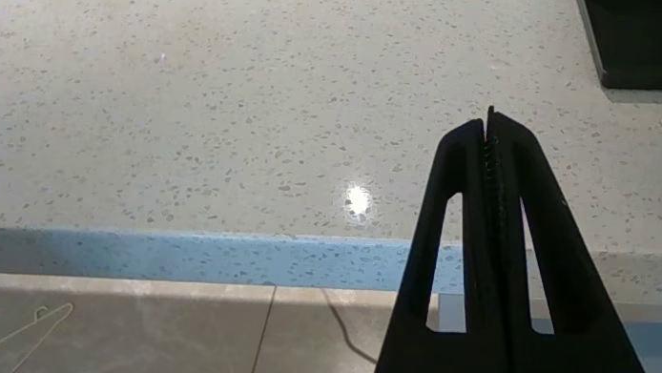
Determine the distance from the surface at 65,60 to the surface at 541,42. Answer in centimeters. The distance of the surface at 65,60 from the surface at 541,42 is about 30.6 cm.
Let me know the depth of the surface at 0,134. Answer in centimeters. The z-distance from the camera to the surface at 0,134 is 37.8 cm.
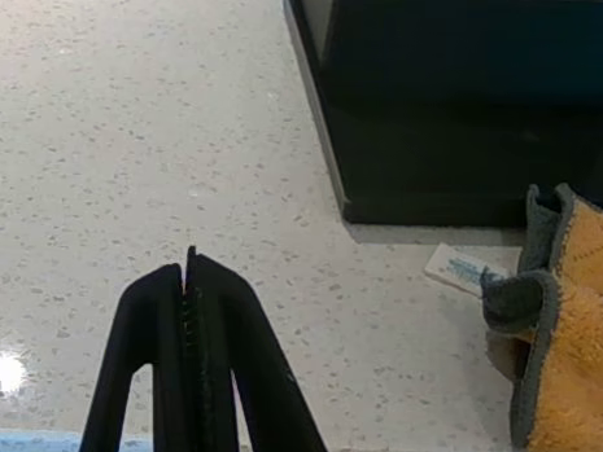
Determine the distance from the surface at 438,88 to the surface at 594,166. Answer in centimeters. The distance of the surface at 438,88 from the surface at 594,166 is about 8.5 cm.
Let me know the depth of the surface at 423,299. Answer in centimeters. The z-distance from the camera to the surface at 423,299 is 36.0 cm.
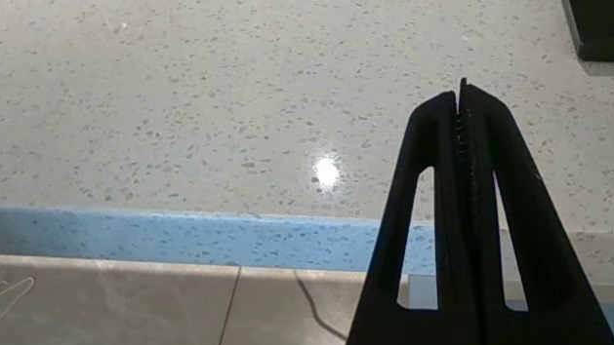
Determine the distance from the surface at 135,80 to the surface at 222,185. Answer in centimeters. The distance of the surface at 135,80 from the surface at 222,185 is about 9.8 cm.
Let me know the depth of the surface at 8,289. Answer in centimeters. The z-distance from the camera to the surface at 8,289 is 135.9 cm.
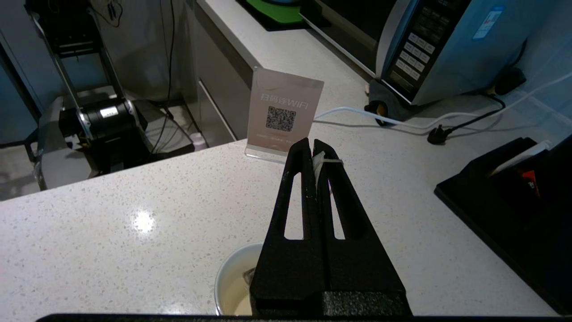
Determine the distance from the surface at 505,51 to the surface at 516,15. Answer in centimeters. The distance of the surface at 505,51 from the surface at 516,15 is about 10.6 cm.
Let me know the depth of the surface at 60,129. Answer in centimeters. The z-distance from the camera to the surface at 60,129 is 117.4 cm.
